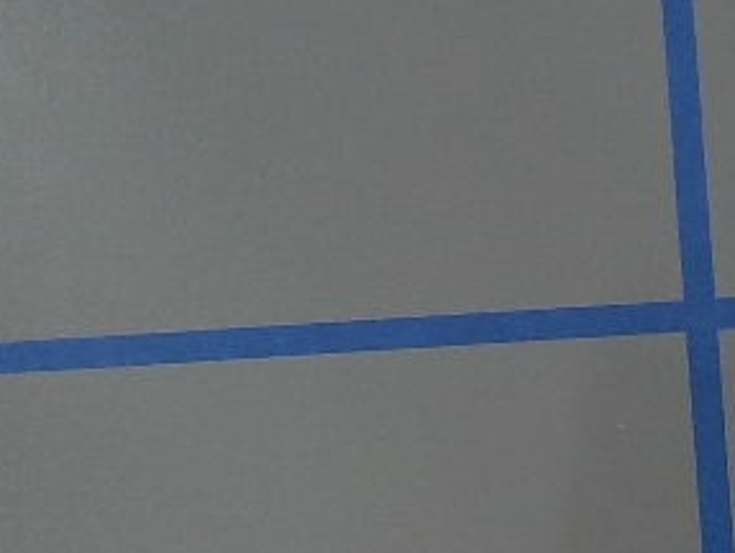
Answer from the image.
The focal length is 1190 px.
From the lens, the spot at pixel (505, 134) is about 38.4 cm away.
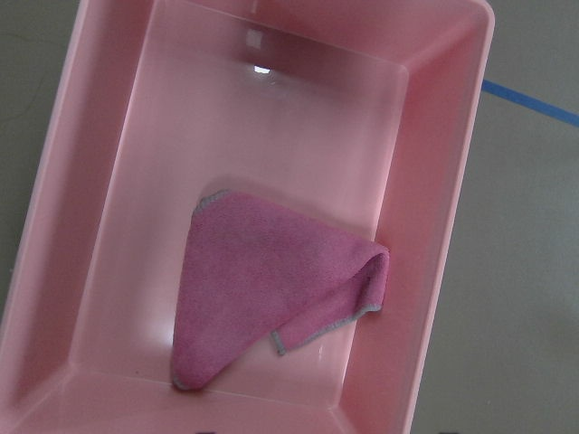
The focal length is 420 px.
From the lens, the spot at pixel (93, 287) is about 32.8 cm away.
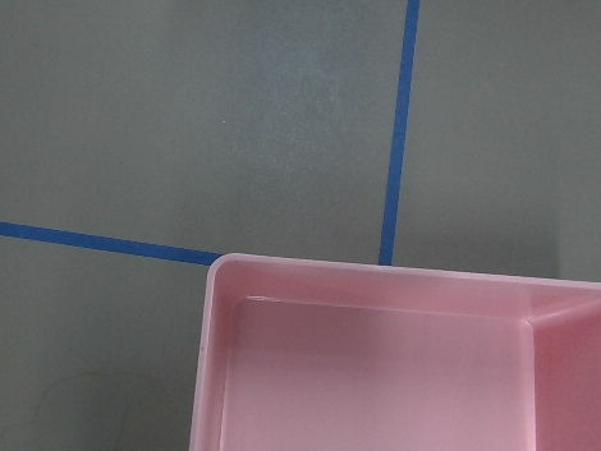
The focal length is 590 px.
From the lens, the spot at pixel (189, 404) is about 40.9 cm away.
